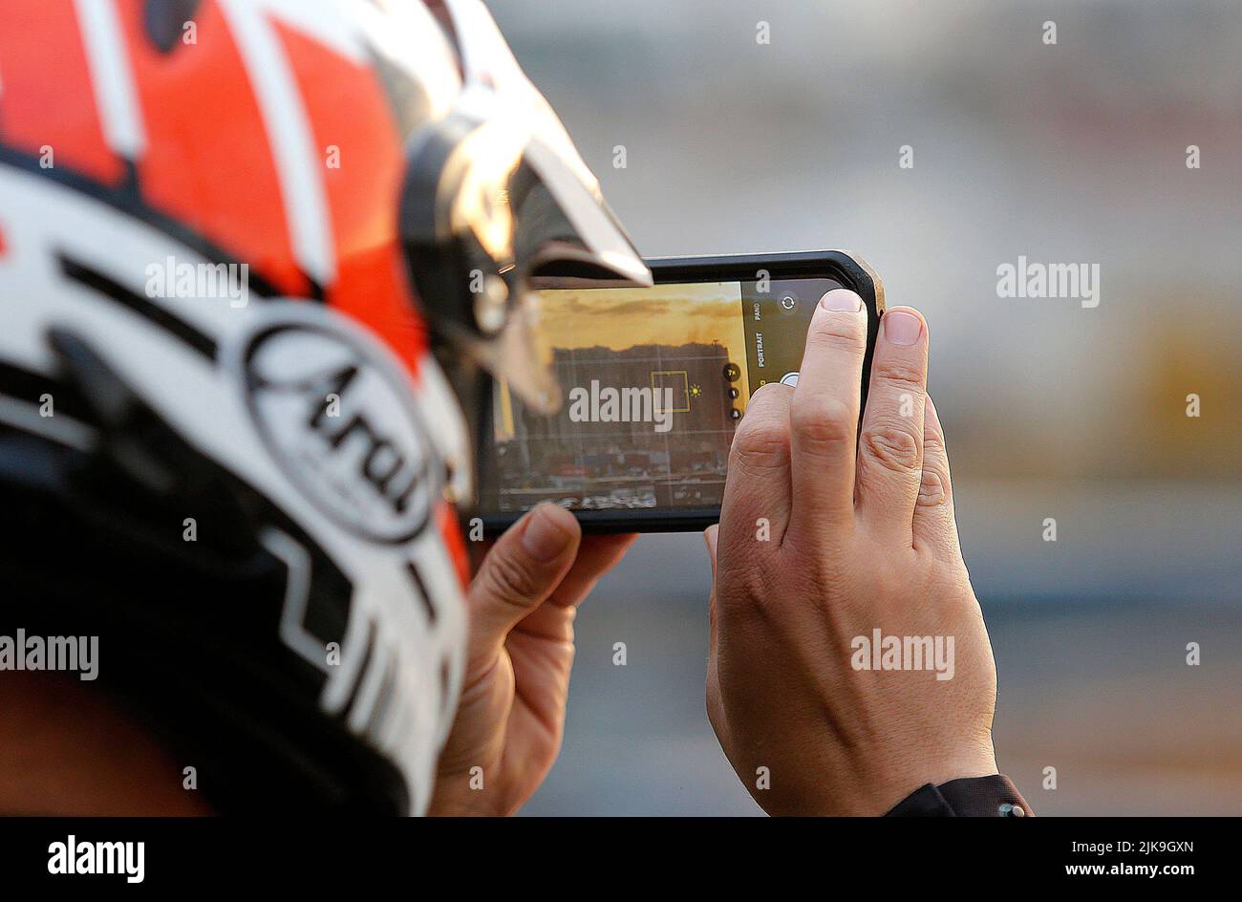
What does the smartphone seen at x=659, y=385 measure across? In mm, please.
87 millimeters

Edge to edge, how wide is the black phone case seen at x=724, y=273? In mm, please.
87 millimeters

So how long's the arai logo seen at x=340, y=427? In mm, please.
82 millimeters

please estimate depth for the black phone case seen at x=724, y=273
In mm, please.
376 millimeters

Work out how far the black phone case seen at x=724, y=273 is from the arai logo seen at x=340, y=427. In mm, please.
136 millimeters

